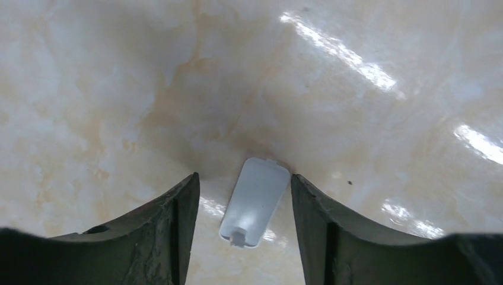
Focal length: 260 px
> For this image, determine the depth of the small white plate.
15.4 cm.
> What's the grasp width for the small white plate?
2.8 cm.
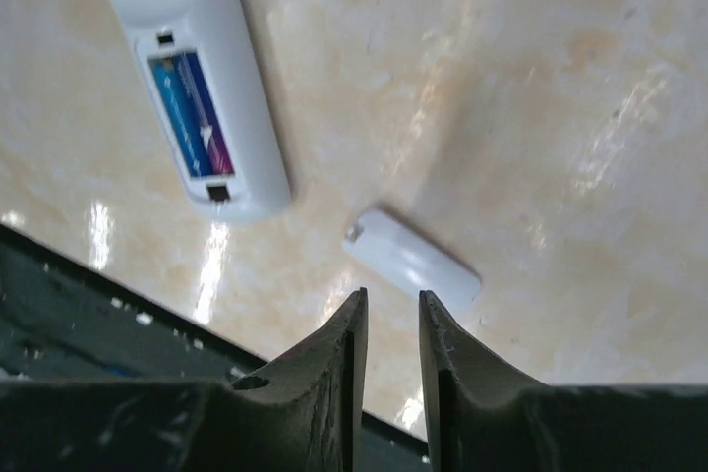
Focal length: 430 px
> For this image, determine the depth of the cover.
18.8 cm.
